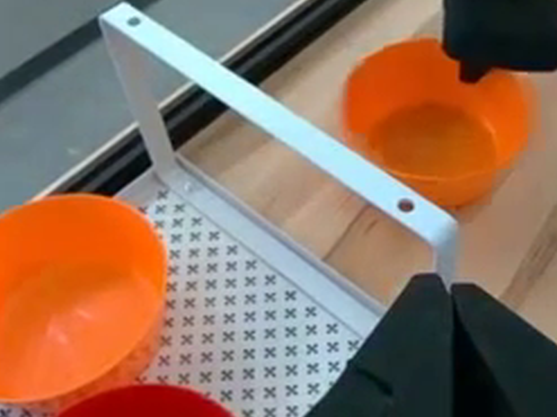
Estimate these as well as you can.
The depth of pixel (73, 402) is 364 millimeters.
The depth of pixel (179, 43) is 354 millimeters.
The depth of pixel (476, 39) is 348 millimeters.
